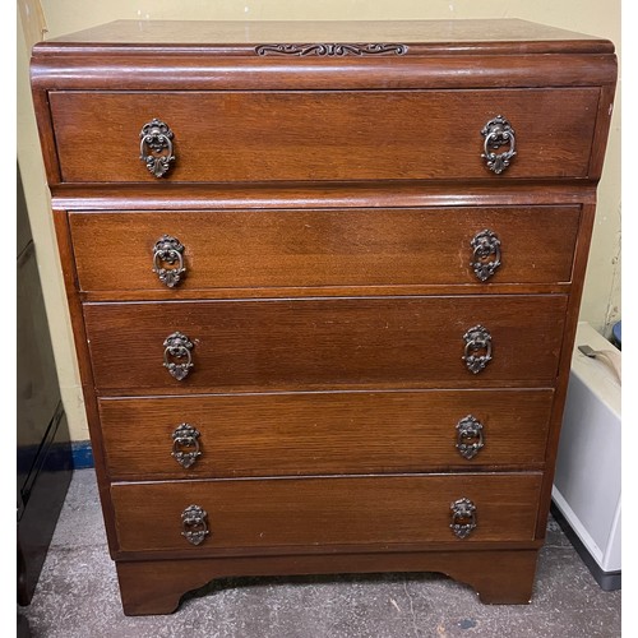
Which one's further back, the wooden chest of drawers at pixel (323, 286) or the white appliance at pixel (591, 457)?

The white appliance is the farther one.

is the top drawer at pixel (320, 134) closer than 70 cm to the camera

no

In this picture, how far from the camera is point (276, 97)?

Close to 149 cm.

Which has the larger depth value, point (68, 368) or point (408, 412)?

Point (68, 368) sits farther back.

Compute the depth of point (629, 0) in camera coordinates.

Depth: 174 cm.

